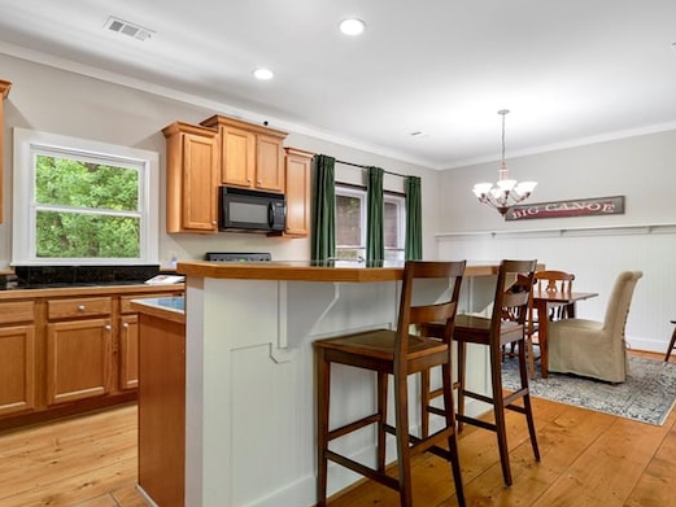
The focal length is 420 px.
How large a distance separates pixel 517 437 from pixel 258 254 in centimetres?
297

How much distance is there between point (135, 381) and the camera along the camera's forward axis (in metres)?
3.14

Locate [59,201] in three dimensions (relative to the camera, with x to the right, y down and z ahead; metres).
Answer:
(-2.26, -0.42, 3.37)

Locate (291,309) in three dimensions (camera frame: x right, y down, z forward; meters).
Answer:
(-0.19, 0.23, 1.71)

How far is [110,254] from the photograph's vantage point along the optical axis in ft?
12.0

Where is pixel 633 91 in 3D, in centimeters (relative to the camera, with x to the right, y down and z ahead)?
(276, -151, 398)

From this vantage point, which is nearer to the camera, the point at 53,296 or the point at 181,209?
the point at 53,296

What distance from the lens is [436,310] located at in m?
1.65

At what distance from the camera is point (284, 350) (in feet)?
5.63

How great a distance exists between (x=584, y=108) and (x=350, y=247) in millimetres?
3112

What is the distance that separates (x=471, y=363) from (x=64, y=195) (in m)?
3.39

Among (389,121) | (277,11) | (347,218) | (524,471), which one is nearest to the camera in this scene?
(524,471)

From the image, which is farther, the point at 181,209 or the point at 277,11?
the point at 181,209

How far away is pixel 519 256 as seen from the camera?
6126mm

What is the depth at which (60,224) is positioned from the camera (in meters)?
3.37

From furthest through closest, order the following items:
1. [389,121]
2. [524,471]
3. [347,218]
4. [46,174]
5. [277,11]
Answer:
1. [347,218]
2. [389,121]
3. [46,174]
4. [277,11]
5. [524,471]

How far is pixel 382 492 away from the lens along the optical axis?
195 cm

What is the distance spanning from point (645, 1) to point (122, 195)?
160 inches

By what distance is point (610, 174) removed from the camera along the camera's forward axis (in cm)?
536

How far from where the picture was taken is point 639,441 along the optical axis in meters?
2.53

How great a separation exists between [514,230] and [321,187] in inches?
119

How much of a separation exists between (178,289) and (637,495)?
3060mm
